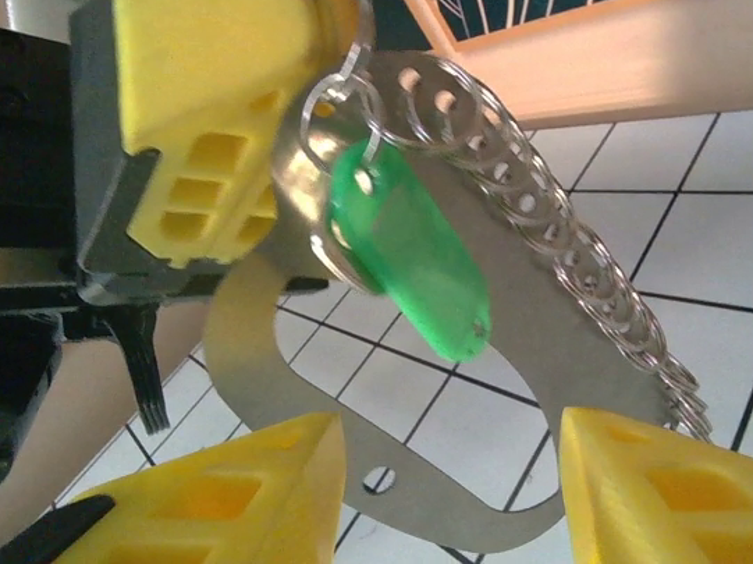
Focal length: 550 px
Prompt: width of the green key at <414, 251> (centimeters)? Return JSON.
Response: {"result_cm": 1.8}

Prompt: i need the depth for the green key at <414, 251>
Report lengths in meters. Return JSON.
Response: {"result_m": 0.105}

